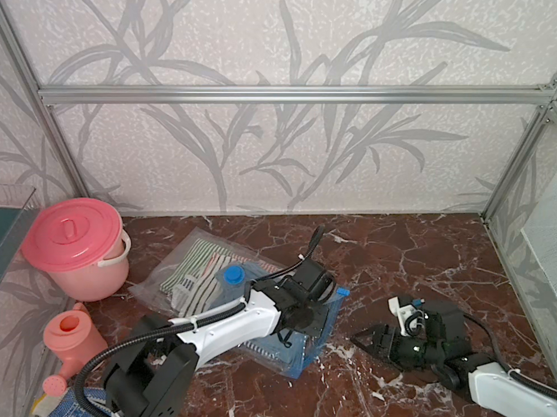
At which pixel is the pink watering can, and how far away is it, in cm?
(73, 334), 85.6 cm
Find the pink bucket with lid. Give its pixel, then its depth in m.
(82, 244), 0.914 m
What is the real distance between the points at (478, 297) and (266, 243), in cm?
56.9
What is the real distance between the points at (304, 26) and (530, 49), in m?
0.50
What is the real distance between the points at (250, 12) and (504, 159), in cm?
77.5
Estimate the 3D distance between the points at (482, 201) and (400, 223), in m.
0.26
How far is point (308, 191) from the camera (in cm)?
121.5
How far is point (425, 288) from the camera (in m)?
1.07
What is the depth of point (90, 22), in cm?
85.7
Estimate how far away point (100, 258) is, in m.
0.91
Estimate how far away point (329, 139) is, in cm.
108.3
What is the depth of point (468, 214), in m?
1.24
